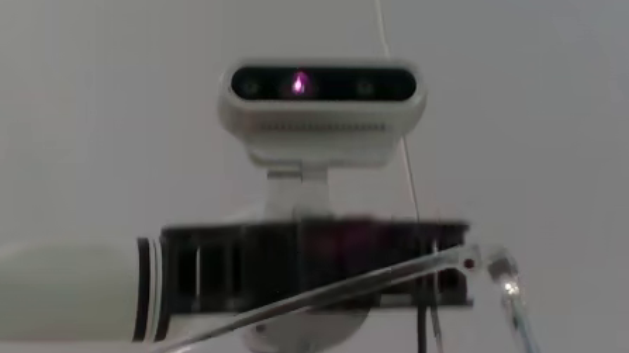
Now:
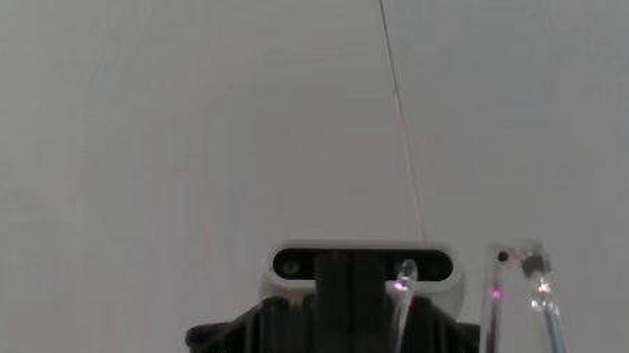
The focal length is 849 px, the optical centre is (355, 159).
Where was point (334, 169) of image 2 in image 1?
[301, 31]
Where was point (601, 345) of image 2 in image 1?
[563, 203]
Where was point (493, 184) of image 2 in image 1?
[462, 46]
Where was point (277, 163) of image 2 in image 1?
[243, 25]
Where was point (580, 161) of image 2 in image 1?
[551, 21]
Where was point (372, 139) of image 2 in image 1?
[340, 0]
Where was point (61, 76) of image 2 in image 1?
out of view
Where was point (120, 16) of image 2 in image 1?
out of view
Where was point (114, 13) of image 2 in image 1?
out of view
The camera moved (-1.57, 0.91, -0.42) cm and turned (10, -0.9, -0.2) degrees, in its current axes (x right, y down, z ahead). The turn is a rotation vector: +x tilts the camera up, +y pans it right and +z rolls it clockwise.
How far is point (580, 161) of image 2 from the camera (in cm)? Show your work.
In image 1: (551, 21)
Lens distortion: small
With the camera's turn undone = (551, 21) rotated by (-10, 0.9, 0.2) degrees = (563, 171)
Parallax in x = 563 - 580 = -17 px
Pixels from centre = 563 - 355 = 208 px
Depth = (focal length * move right - pixels from centre * move ahead) / parallax = (849 * (-1.57) - 208 * (-0.42)) / (-17) = (-1332.93 - (-87.36)) / (-17) = -1245.57 / (-17) = 73.3 cm
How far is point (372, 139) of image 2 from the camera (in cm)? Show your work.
In image 1: (340, 0)
Lens distortion: small
With the camera's turn undone = (340, 0) rotated by (-10, 0.9, 0.2) degrees = (354, 150)
Parallax in x = 354 - 372 = -18 px
Pixels from centre = 354 - 355 = -1 px
Depth = (focal length * move right - pixels from centre * move ahead) / parallax = (849 * (-1.57) - (-1) * (-0.42)) / (-18) = (-1332.93 - 0.42) / (-18) = -1333.35 / (-18) = 74.1 cm
